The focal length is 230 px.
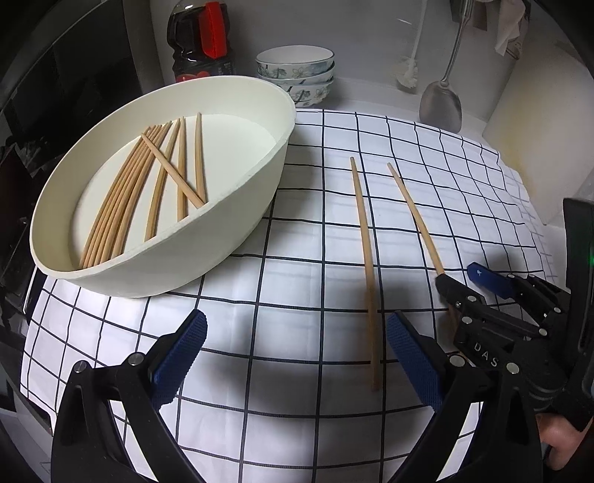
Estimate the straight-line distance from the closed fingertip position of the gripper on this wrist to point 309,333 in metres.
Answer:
0.034

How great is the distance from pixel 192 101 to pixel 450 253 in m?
0.371

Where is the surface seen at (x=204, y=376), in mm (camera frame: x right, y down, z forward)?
(-64, 88, 130)

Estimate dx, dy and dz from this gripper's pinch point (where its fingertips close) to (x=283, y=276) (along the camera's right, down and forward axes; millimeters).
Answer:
(-10, -14, 44)

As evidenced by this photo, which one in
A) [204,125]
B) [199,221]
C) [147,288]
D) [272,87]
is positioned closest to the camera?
[199,221]

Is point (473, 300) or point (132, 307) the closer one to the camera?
point (473, 300)

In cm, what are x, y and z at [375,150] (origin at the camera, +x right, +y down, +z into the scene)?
(10.2, -12.7, 26.6)

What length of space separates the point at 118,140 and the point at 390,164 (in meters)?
0.374

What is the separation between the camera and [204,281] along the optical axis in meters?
0.168

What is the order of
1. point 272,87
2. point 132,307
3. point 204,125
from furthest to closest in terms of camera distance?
point 204,125, point 272,87, point 132,307

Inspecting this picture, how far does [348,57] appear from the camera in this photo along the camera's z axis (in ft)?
0.973

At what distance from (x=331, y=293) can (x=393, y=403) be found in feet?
0.322

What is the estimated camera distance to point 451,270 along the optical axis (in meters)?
0.182

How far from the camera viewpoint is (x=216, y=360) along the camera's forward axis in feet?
0.450

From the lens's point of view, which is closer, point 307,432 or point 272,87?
point 307,432

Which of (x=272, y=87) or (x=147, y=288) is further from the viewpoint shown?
(x=272, y=87)

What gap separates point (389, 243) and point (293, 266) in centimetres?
9.0

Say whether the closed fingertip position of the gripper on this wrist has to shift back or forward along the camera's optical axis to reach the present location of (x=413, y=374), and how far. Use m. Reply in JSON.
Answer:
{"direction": "back", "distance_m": 0.056}

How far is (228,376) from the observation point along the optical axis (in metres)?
0.132

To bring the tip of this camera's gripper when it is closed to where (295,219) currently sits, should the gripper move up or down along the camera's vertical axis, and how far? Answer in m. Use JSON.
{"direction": "up", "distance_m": 0.061}

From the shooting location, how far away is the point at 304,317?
0.519ft

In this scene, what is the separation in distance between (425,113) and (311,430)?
44.5 centimetres

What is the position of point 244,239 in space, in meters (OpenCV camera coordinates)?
(-0.040, -0.007, 0.173)

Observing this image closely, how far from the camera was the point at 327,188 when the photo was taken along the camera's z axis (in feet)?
0.737

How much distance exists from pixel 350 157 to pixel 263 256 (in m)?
0.165

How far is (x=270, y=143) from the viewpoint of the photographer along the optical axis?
0.735 feet

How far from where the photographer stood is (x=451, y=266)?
7.23 inches
